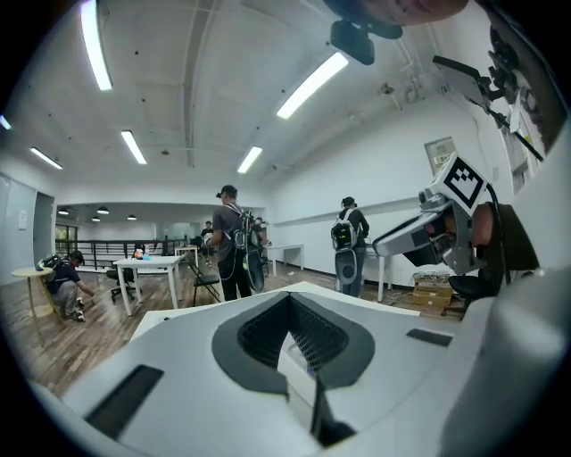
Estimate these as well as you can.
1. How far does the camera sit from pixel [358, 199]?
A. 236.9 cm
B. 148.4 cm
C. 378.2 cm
A
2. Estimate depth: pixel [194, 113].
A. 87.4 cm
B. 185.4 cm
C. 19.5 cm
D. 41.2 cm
B
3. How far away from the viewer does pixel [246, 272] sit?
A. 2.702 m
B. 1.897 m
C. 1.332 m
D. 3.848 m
C
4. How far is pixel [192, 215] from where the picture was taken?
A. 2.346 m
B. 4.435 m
B
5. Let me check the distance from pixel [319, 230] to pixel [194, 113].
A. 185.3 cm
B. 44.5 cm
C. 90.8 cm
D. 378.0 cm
D
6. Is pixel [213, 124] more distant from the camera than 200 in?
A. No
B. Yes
A
